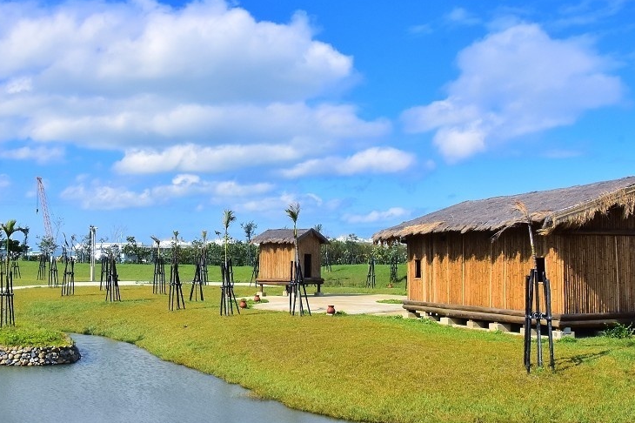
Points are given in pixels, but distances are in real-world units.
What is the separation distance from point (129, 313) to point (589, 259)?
22.7 metres

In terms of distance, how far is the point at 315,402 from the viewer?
60.1 ft

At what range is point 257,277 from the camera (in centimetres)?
4781

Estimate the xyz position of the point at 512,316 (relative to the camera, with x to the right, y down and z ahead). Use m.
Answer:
(6.03, 3.23, 22.94)

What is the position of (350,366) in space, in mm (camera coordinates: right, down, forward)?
(882, 4273, 20256)

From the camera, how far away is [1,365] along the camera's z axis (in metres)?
25.6

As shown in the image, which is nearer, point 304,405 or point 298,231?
point 304,405

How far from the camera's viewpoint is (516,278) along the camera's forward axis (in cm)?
2311

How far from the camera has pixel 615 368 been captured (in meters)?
17.5

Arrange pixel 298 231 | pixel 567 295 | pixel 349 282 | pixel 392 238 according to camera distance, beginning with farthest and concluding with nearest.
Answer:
pixel 349 282 > pixel 298 231 > pixel 392 238 > pixel 567 295

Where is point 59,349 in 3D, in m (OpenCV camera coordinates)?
(-9.36, 5.00, 26.08)

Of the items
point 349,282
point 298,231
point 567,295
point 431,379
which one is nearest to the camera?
point 431,379

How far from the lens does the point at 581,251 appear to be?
21.8 metres

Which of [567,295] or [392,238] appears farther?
[392,238]

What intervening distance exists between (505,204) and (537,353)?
779 cm

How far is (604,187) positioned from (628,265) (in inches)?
95.4

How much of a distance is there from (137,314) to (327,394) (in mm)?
19070

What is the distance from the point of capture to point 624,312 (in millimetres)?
22211

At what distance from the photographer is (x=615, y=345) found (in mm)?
19744

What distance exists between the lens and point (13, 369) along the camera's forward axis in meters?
25.0

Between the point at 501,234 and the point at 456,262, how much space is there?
115 inches

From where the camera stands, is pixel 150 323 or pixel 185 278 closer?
pixel 150 323

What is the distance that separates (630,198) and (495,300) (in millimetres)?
5394
